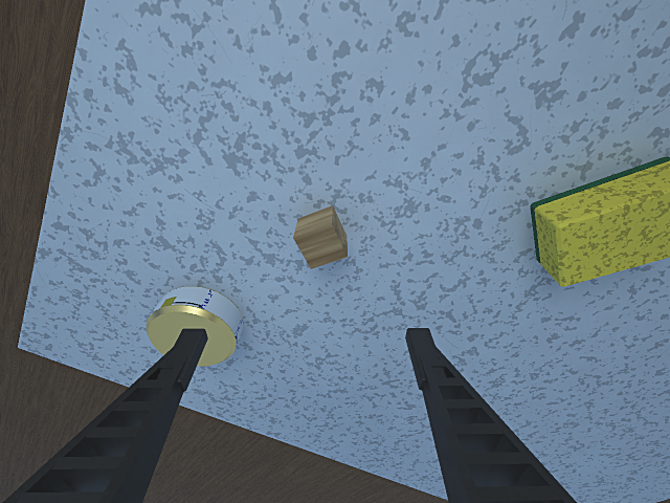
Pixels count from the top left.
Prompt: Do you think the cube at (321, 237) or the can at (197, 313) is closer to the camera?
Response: The cube.

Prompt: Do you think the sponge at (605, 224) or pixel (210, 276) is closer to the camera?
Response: The sponge at (605, 224).

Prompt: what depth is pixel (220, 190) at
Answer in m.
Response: About 0.249 meters.

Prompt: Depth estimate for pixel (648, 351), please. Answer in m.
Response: About 0.341 meters.

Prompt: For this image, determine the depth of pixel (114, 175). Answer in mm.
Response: About 244 millimeters.

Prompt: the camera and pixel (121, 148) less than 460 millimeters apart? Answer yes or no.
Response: Yes.

